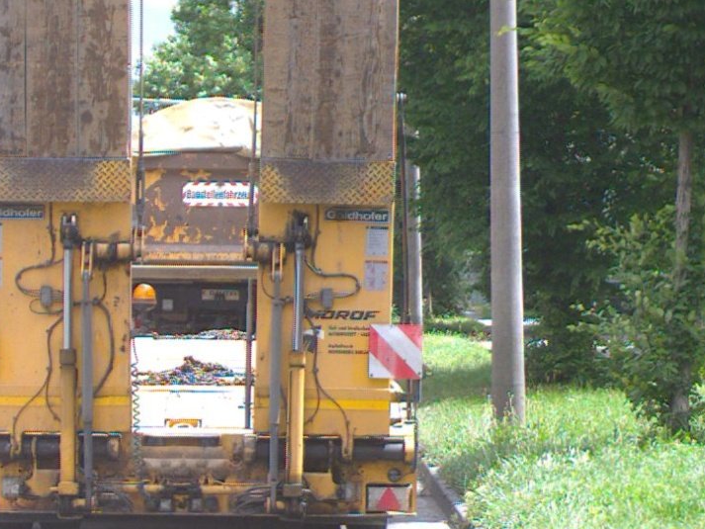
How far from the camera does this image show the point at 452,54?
1599 inches

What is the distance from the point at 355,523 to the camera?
17734 millimetres

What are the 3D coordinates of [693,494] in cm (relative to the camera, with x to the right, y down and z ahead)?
(184, 123, 1836)

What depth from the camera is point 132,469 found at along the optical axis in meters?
17.7

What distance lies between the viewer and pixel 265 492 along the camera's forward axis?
1775 cm

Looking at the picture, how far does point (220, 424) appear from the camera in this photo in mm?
18041

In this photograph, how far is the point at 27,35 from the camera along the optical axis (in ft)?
57.2

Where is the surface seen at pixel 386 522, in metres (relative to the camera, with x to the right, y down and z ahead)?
(0.18, 1.35, 17.82)

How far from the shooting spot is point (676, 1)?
22.1 metres

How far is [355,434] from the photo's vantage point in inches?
694

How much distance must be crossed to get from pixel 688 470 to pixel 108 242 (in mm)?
4124

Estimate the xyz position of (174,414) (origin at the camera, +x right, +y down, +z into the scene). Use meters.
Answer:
(-0.96, 0.81, 18.24)

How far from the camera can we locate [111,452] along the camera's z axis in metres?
17.6
